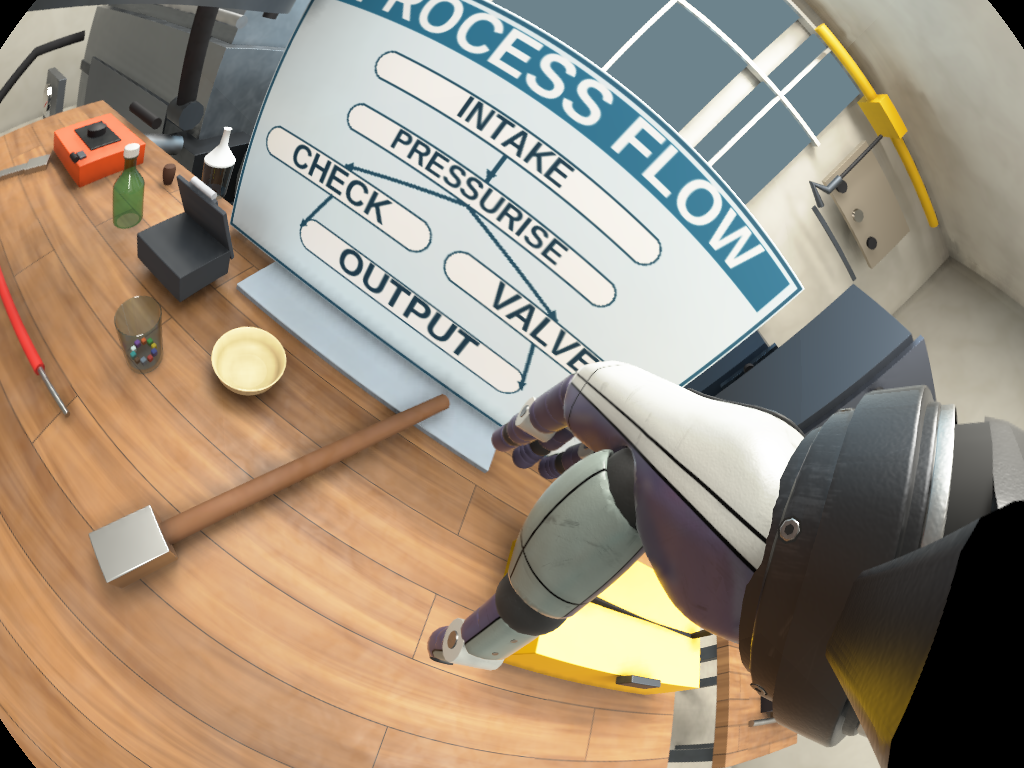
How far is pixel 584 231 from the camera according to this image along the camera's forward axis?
1.458 feet

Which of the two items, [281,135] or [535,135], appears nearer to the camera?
[535,135]

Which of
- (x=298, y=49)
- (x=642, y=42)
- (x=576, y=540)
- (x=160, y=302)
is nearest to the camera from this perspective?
(x=576, y=540)

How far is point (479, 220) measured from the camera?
18.30 inches

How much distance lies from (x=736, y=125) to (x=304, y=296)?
2.723 meters

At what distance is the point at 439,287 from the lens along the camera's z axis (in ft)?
1.771

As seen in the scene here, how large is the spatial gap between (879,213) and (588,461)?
10.992 feet

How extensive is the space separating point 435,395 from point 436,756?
56.9 cm

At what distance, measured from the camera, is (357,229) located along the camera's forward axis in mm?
505

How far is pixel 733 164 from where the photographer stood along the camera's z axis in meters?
1.903

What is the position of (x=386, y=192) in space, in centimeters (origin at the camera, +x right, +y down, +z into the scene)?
(-18.1, -27.6, 46.2)

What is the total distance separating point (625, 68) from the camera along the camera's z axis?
67.18 inches

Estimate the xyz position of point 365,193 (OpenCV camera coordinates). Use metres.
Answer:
(-0.217, -0.282, 0.467)

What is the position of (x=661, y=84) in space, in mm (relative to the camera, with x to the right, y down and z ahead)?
(980, -1963, 1714)

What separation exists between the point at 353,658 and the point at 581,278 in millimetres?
568

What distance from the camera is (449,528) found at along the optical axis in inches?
20.29

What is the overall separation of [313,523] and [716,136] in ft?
9.337

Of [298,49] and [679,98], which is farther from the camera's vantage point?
[679,98]

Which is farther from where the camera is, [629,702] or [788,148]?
[788,148]

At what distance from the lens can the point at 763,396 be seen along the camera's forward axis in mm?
1607

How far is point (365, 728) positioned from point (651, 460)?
1.546 ft

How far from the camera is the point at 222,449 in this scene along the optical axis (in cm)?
36.6

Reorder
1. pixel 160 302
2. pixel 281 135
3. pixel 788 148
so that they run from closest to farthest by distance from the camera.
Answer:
pixel 160 302 < pixel 281 135 < pixel 788 148
